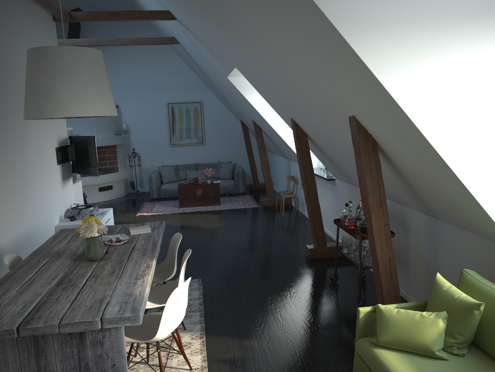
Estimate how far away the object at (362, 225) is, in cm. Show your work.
Edge pixels: (360, 215), (362, 236)
True span ≈ 20.4 cm
Span in the image = √((362 − 360)² + (236 − 215)²) = 21 px
Focal length ≈ 430 px
Distance from the camera = focal length × true span / span in the image = 430 × 20.4 / 21 = 417.7 cm
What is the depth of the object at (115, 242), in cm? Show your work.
Edge pixels: (105, 243), (127, 240)
True span ≈ 21.3 cm
Span in the image = √((127 − 105)² + (243 − 240)²) = 22 px
Distance from the camera = focal length × true span / span in the image = 430 × 21.3 / 22 = 416.3 cm
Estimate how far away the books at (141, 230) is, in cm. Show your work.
Edge pixels: (129, 231), (150, 228)
True span ≈ 22.1 cm
Span in the image = √((150 − 129)² + (231 − 228)²) = 21 px
Distance from the camera = focal length × true span / span in the image = 430 × 22.1 / 21 = 452.5 cm
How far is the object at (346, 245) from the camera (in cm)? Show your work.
Edge pixels: (345, 235), (346, 253)
True span ≈ 19.6 cm
Span in the image = √((346 − 345)² + (253 − 235)²) = 18 px
Distance from the camera = focal length × true span / span in the image = 430 × 19.6 / 18 = 468.2 cm
